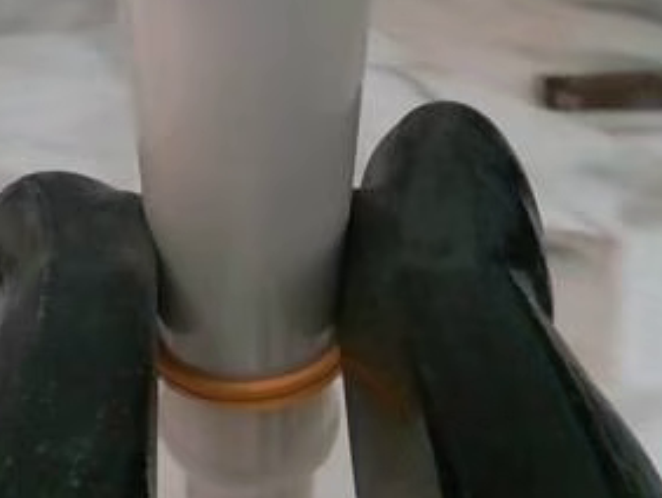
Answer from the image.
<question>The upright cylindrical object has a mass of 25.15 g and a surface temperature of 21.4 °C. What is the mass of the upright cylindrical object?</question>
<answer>The upright cylindrical object has a mass of 25.15 g.</answer>
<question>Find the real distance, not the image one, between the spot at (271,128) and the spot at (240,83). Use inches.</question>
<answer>0.2 inches</answer>
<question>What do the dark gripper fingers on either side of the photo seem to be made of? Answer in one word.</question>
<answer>Rubber</answer>
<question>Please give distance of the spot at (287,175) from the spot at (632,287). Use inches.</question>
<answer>44.1 inches</answer>
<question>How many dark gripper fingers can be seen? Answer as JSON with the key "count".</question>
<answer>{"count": 2}</answer>
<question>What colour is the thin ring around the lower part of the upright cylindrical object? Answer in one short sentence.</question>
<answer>The ring is orange.</answer>
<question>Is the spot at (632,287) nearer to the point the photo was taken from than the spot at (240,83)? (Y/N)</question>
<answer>N</answer>
